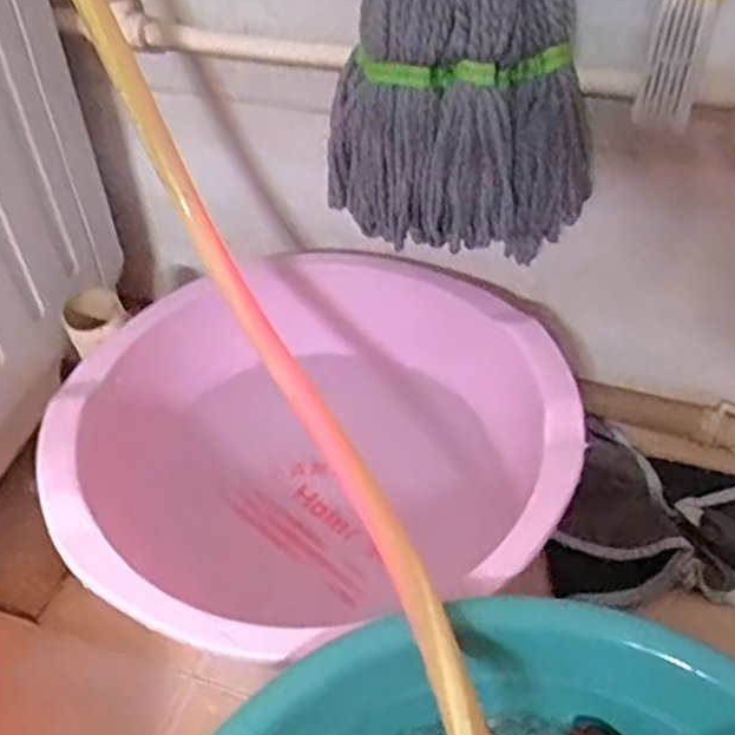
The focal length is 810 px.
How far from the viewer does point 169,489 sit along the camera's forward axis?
2.245 feet

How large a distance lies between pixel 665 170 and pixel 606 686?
1.299 ft

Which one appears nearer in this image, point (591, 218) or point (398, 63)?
point (398, 63)

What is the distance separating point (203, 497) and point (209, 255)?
225 mm

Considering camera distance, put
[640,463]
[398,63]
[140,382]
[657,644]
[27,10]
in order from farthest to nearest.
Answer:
[640,463] > [140,382] > [27,10] > [398,63] > [657,644]

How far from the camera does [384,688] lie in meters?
0.508

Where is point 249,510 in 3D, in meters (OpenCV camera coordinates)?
(-0.106, 0.128, 0.731)

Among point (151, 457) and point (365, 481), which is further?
point (151, 457)

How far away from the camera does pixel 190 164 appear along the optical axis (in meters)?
0.794

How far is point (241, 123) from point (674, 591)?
574 mm

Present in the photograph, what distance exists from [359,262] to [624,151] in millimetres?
247

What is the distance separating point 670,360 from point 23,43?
0.640 meters

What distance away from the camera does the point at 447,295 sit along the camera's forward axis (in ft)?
2.343

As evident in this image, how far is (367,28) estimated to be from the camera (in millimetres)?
531

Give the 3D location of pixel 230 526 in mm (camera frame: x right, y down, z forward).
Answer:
(-120, 140, 713)

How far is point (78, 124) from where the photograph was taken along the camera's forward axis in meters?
0.707

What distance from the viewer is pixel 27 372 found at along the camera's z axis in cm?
69.7

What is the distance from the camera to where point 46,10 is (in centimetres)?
63.7

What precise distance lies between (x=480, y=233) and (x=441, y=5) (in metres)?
0.166

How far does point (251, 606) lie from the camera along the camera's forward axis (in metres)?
0.666

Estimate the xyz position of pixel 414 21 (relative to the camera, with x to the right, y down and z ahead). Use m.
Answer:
(0.030, -0.217, 0.506)

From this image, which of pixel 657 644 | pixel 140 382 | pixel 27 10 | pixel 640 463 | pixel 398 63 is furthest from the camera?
pixel 640 463

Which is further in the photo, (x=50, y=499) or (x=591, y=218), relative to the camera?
(x=591, y=218)
